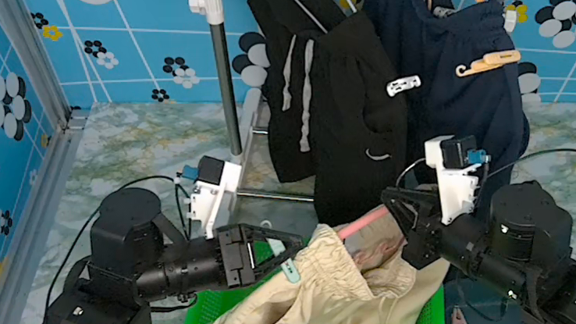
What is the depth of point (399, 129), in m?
0.748
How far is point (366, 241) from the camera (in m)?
0.825
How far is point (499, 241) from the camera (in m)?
0.544
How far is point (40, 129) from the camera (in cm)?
120.4
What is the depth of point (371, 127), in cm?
75.7
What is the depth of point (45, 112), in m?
1.227
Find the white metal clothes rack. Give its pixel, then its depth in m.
(206, 1), 0.824 m
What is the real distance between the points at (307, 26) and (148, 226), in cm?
44.9
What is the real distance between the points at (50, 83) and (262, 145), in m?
0.456
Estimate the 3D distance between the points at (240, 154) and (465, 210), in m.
0.544
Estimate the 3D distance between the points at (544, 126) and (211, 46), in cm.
73.1
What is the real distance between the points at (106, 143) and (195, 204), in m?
0.626
